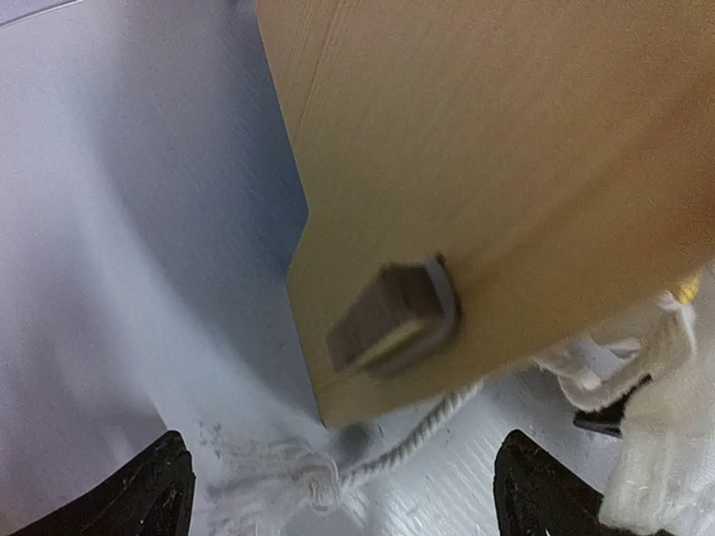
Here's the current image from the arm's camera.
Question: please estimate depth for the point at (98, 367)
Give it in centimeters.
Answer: 11.1

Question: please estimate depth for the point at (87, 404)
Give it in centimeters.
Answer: 10.4

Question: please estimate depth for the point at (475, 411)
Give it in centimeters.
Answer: 14.7

